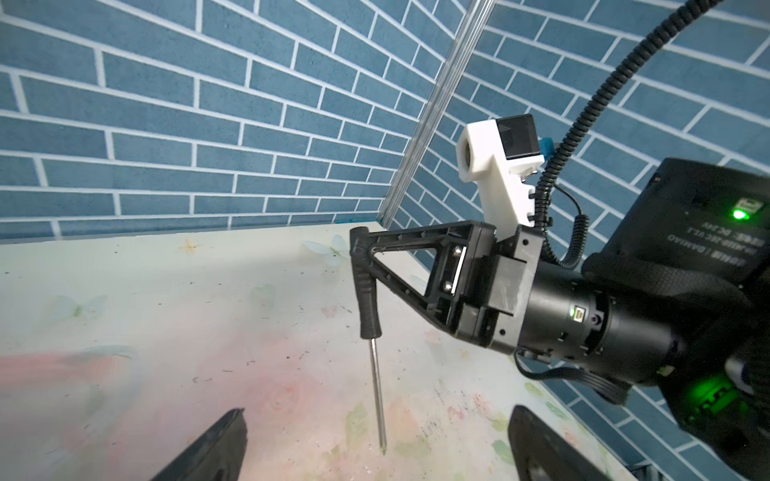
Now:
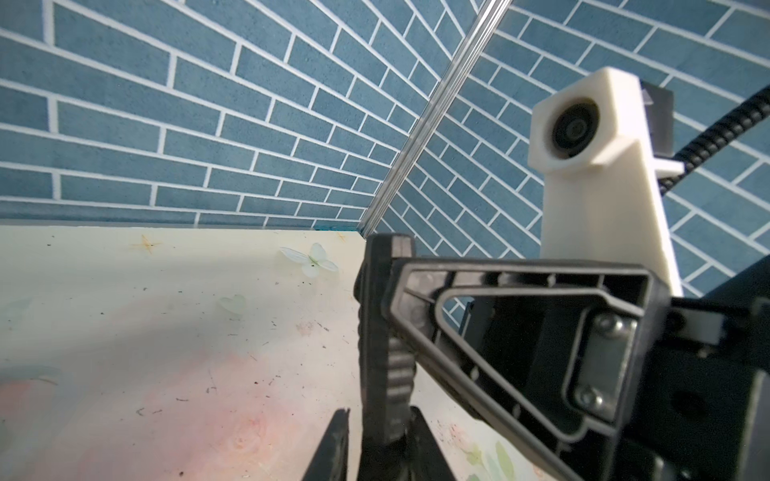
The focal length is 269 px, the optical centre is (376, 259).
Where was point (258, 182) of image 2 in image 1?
[279, 183]
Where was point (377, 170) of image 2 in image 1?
[390, 159]
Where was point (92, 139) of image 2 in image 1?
[140, 161]
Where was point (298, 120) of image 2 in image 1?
[309, 120]
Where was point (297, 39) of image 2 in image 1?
[300, 45]
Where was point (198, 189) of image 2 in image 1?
[228, 195]
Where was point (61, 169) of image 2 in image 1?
[119, 189]
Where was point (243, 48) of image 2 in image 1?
[254, 62]
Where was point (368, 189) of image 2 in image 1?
[383, 179]
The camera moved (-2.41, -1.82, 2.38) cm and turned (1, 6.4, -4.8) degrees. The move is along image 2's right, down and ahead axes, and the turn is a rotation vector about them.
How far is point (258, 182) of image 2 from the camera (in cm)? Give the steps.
Match in image 1: (279, 183)
Lens distortion: small
Without the rotation = (279, 183) rotated by (-1, -6.4, 4.8) degrees = (251, 175)
Shift in x = 251 - 258 = -7 px, too small to triangulate
Estimated depth ≈ 47.5 cm
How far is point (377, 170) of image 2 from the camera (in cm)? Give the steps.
Match in image 1: (390, 159)
Lens distortion: small
Without the rotation = (390, 159) rotated by (-1, -6.4, 4.8) degrees = (368, 165)
Shift in x = 368 - 377 = -9 px, too small to triangulate
Estimated depth ≈ 66.4 cm
